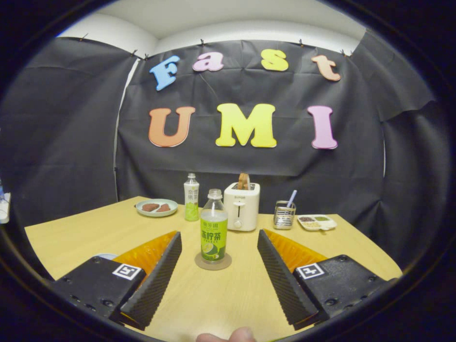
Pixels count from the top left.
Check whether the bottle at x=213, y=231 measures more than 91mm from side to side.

no

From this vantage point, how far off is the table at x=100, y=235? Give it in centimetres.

The distance from the camera to the table at x=100, y=235 is 32.6cm.

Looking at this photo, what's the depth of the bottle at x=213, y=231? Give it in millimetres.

In camera coordinates, the bottle at x=213, y=231 has a depth of 293mm.

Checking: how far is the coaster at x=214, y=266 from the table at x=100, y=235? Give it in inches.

The straight-line distance between the coaster at x=214, y=266 and the table at x=100, y=235 is 14.1in.

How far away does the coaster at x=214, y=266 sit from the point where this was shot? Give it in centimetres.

The coaster at x=214, y=266 sits 29.4cm from the camera.

